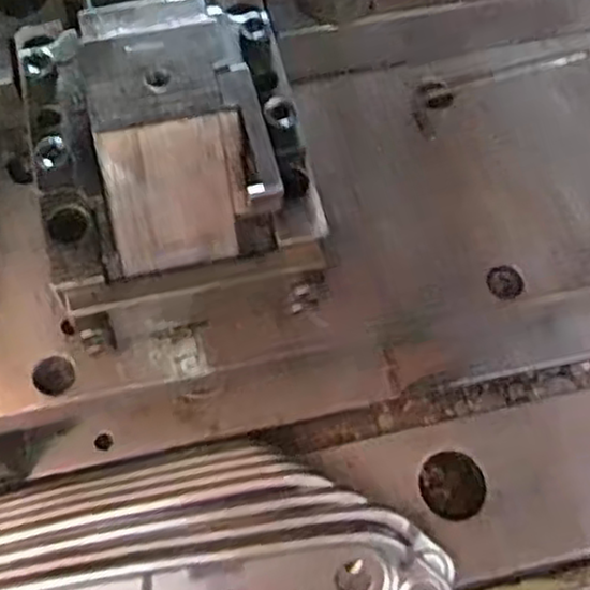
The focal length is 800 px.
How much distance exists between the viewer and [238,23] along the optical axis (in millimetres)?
382

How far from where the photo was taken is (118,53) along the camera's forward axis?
347 mm

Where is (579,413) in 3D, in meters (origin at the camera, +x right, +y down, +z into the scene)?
(0.224, 0.092, 0.663)

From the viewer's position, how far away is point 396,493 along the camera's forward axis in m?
0.615

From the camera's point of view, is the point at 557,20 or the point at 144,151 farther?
the point at 557,20

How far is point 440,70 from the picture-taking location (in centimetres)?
47.4

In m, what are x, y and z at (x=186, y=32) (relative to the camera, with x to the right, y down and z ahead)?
(-0.050, -0.121, 0.356)

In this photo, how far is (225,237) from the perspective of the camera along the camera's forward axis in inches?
14.37

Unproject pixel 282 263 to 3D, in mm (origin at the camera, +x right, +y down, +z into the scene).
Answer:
(-6, -16, 373)

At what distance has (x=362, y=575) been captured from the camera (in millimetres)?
525

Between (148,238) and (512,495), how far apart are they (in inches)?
15.77

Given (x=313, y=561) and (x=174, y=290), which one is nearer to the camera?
(x=174, y=290)

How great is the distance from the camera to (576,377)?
2.320ft

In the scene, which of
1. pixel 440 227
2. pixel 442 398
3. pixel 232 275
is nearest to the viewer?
pixel 232 275

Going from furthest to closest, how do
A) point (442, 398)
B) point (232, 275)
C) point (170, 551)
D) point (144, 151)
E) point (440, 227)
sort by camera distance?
point (442, 398) > point (170, 551) > point (440, 227) > point (232, 275) > point (144, 151)

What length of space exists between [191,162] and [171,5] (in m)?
0.080

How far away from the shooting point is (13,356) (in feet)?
1.303

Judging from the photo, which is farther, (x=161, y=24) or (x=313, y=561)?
(x=313, y=561)

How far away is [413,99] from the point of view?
0.469 meters

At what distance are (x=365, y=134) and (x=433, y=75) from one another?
0.194ft

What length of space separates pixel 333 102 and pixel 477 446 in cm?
31.1

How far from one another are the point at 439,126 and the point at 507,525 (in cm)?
32.2

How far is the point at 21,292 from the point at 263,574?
0.238 meters
